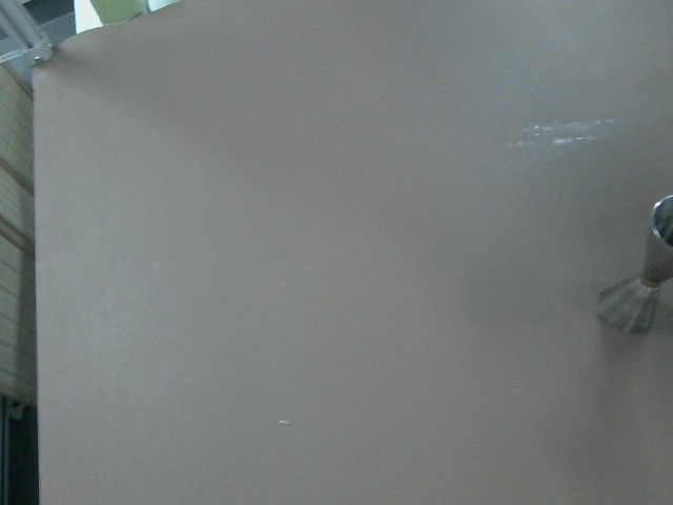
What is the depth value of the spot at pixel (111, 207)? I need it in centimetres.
Roughly 51.9 centimetres
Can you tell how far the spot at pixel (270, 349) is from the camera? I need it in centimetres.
Roughly 41.1 centimetres
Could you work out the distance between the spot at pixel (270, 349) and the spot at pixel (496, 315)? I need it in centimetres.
Roughly 18.8 centimetres
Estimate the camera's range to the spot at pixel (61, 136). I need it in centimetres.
Roughly 58.7 centimetres
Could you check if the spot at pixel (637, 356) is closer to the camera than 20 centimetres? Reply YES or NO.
NO
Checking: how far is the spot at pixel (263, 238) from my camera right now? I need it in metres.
Roughly 0.467 metres
